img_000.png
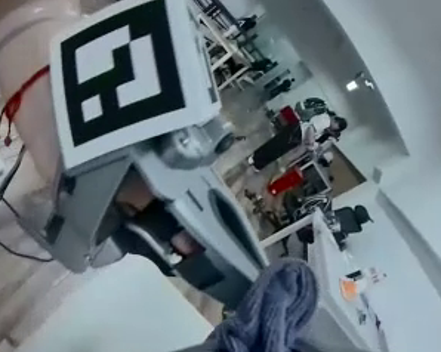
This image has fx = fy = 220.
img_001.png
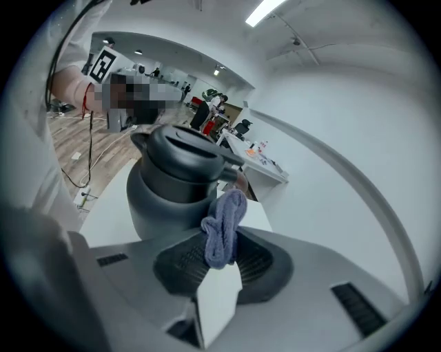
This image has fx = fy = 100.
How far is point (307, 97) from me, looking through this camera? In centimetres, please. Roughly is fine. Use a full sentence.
From the lens, point (307, 97) is about 131 cm away.

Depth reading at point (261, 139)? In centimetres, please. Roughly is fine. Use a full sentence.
The distance from the camera to point (261, 139) comes out to 228 cm.

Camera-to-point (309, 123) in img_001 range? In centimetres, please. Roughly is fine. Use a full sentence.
From where the picture was taken, point (309, 123) in img_001 is about 125 cm away.

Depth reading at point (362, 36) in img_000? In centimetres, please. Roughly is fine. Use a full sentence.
The scene depth at point (362, 36) in img_000 is 273 cm.

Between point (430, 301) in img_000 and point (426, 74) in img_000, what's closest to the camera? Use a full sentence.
Between point (430, 301) in img_000 and point (426, 74) in img_000, the one that comes first in depth is point (430, 301) in img_000.

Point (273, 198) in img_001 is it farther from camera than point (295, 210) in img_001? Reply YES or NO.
YES

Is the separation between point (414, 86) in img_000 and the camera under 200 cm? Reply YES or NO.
NO

